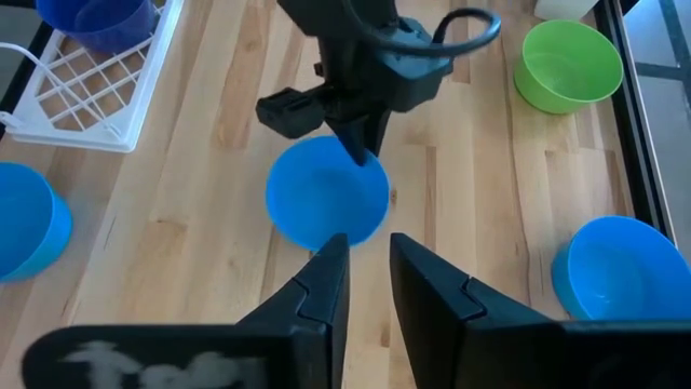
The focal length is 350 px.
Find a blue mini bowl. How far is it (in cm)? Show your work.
Pixel: (35, 212)
Edges: (36, 172), (36, 273)
Apparent span = 273 - 172 = 101 px
True span: about 9.6 cm
Distance from the camera = focal length * true span / apparent span = 350 * 9.6 / 101 = 33.3 cm
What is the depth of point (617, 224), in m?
0.347
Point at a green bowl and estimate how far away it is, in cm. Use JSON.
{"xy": [569, 68], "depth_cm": 45.3}
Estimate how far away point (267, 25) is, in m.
0.465
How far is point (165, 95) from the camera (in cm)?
42.1
